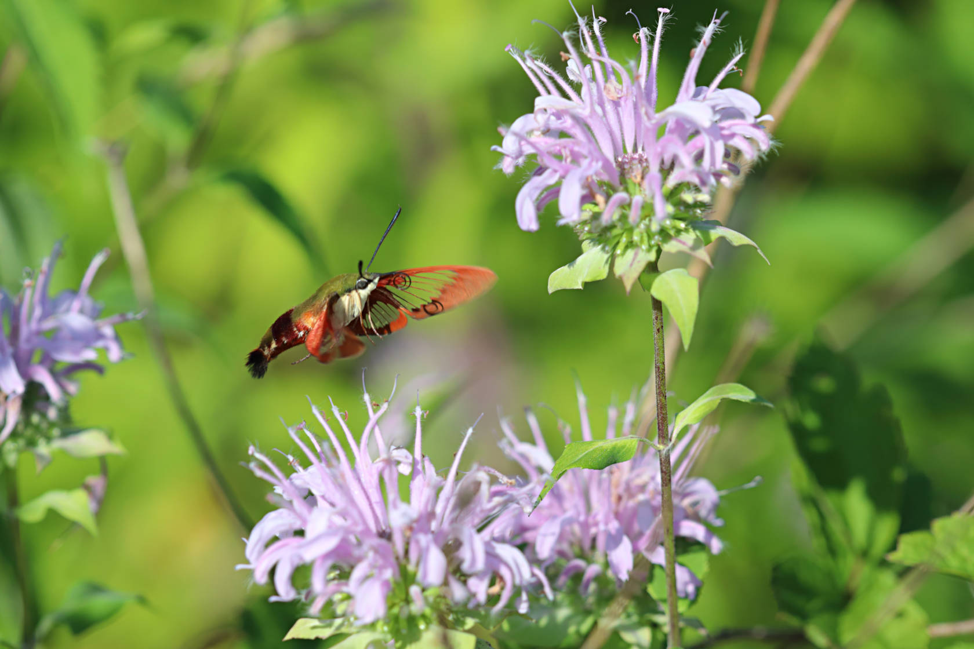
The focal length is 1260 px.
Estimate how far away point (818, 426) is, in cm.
23.2
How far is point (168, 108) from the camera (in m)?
0.292
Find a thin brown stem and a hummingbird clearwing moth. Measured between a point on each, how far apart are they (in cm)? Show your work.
Thin brown stem: pixel (154, 325), depth ≈ 28.6 cm
Hummingbird clearwing moth: pixel (367, 309), depth ≈ 24.6 cm
Gap across the image ≈ 5.2 cm
Depth gap = 28.6 − 24.6 = 4.0 cm
Distance = √(gap across the image² + depth gap²) = √(5.2² + 4.0²) = 6.6 cm
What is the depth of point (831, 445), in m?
0.232
